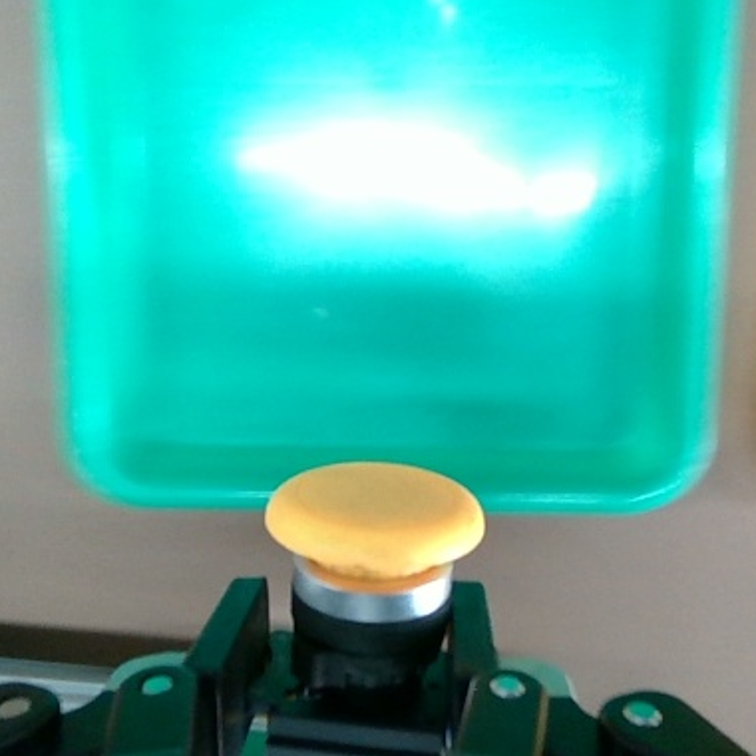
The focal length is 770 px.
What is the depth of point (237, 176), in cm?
31.2
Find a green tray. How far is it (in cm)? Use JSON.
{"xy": [390, 120], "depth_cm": 30.8}
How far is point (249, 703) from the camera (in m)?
0.14
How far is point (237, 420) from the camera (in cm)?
32.7
